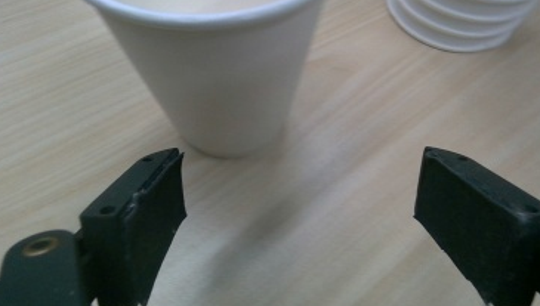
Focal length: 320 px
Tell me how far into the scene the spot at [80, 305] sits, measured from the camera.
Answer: roughly 2.0 in
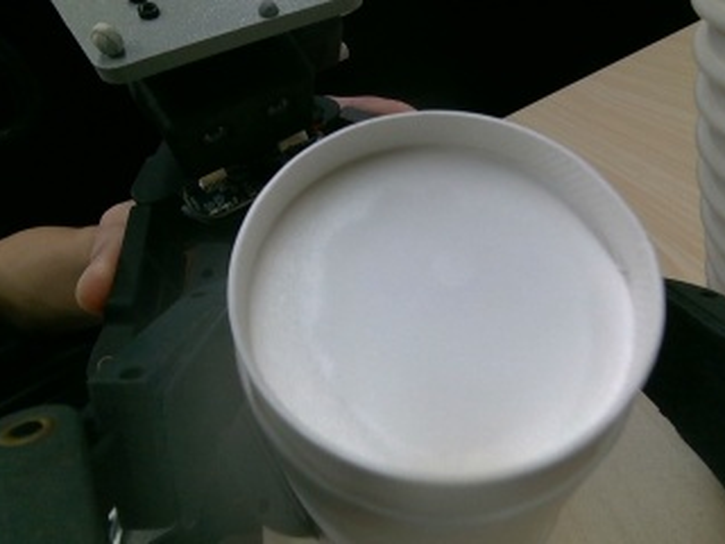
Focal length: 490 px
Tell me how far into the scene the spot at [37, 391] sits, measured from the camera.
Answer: roughly 15.8 in
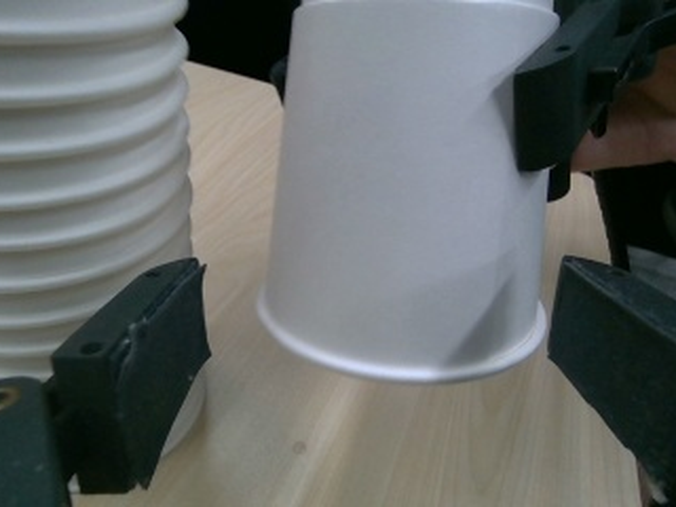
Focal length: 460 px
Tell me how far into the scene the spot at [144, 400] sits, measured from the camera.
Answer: roughly 2.8 in
